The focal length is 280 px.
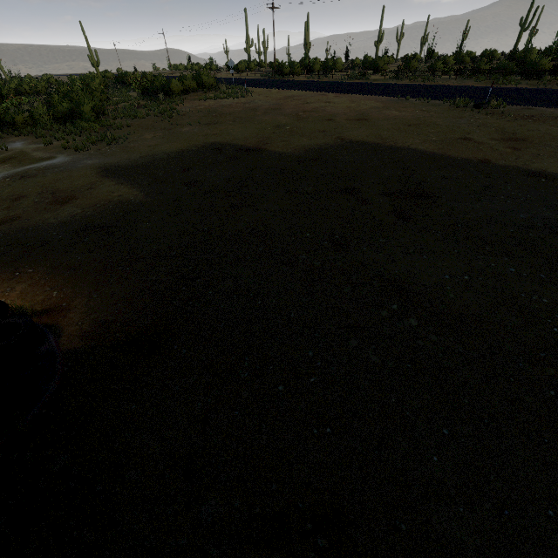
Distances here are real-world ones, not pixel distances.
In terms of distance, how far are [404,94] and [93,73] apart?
68098 millimetres

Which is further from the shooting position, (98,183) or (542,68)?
(542,68)

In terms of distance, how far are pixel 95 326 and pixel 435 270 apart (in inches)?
214

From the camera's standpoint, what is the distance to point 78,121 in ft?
56.9

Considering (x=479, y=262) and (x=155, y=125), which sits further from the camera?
(x=155, y=125)

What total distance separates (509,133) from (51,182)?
17.5 m

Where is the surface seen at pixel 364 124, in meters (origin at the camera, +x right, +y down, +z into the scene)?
(4.33, -7.89, 14.22)

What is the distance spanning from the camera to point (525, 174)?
7.95 meters

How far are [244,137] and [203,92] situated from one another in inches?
763

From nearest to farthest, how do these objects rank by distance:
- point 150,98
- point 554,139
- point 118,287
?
point 118,287
point 554,139
point 150,98

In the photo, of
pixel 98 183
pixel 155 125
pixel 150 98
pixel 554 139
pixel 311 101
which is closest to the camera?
pixel 98 183

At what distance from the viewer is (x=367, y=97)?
20516mm

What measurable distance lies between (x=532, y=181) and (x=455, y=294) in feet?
19.6

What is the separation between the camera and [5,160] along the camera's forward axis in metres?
12.9

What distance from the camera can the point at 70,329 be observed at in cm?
400

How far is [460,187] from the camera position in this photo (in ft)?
24.5

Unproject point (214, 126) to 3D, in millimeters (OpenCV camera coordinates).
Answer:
(-3703, -8674, 15906)

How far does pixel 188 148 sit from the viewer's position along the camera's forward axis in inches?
491

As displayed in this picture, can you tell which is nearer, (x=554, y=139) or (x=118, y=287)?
(x=118, y=287)

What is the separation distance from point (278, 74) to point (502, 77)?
91.9 ft

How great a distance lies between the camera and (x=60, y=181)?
9.62 m

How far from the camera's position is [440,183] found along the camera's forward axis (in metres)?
7.76

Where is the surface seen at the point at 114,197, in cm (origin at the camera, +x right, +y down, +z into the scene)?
(-480, -238, 816)
